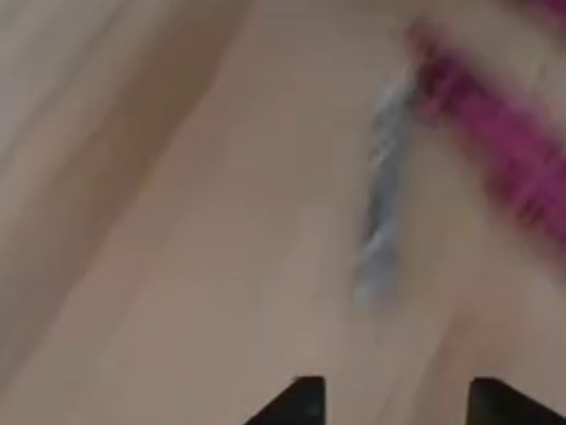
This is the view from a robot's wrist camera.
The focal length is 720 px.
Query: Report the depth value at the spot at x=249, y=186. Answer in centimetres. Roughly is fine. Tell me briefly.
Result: About 24 centimeters.
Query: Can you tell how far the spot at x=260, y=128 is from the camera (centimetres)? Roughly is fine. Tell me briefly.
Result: Roughly 25 centimeters from the viewpoint.
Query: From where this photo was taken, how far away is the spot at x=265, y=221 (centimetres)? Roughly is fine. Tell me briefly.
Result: Close to 23 centimeters.
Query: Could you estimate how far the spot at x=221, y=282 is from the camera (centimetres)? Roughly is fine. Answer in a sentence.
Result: It's roughly 22 centimeters from the lens.
